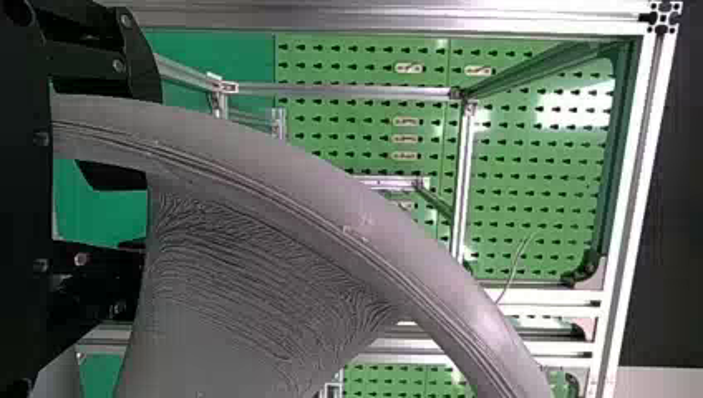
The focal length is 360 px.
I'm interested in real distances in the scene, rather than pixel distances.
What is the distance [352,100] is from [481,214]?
523mm

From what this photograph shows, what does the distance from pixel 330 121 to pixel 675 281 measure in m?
1.26

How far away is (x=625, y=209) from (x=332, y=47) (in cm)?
92.8

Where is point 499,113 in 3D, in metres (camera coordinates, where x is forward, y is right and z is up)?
(1.045, 0.437, 0.258)

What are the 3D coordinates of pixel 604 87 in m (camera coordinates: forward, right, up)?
(1.027, 0.735, 0.332)

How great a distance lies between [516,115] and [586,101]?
8.05 inches

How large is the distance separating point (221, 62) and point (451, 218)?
56.8cm

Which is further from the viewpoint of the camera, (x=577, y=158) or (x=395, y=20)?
(x=577, y=158)

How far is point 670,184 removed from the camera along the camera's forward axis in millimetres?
1126

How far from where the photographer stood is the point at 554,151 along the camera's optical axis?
1.06 metres

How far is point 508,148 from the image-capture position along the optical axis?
3.478 feet

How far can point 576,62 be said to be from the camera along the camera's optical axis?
0.30 m

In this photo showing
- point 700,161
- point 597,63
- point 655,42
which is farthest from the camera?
point 700,161

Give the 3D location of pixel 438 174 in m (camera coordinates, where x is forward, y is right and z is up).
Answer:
(1.076, 0.264, 0.080)

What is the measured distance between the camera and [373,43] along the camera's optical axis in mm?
1017

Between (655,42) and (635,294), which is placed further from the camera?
(635,294)

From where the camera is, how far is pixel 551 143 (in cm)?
105.6

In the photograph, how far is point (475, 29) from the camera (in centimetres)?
23.0

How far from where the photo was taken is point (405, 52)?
1019 millimetres

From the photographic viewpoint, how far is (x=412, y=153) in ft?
3.50

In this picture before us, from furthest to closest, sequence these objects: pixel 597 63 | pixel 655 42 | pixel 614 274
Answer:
pixel 597 63 > pixel 614 274 > pixel 655 42

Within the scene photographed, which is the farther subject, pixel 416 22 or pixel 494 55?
pixel 494 55

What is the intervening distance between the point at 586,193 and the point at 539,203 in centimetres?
14.2
